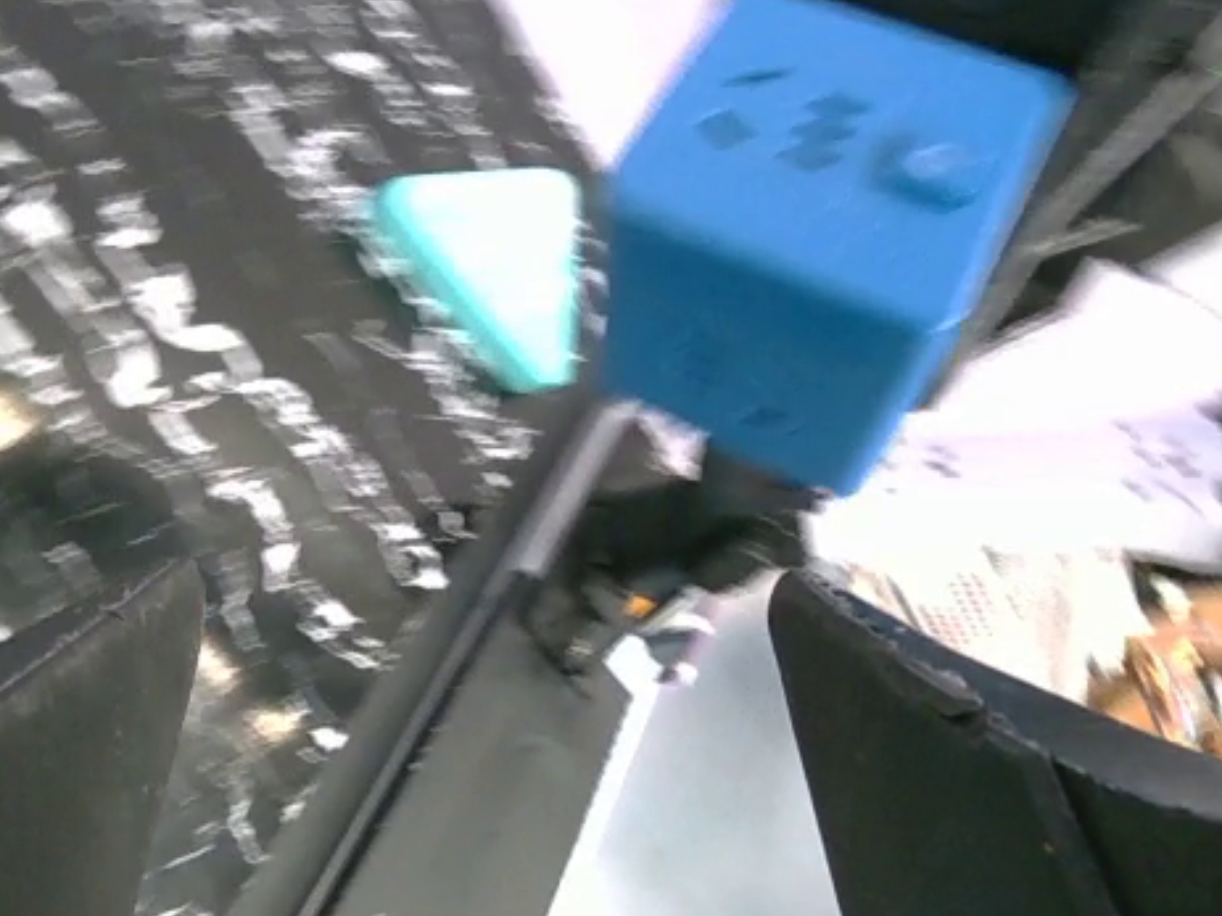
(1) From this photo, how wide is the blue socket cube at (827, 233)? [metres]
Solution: 0.059 m
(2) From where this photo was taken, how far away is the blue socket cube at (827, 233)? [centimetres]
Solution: 15.6 cm
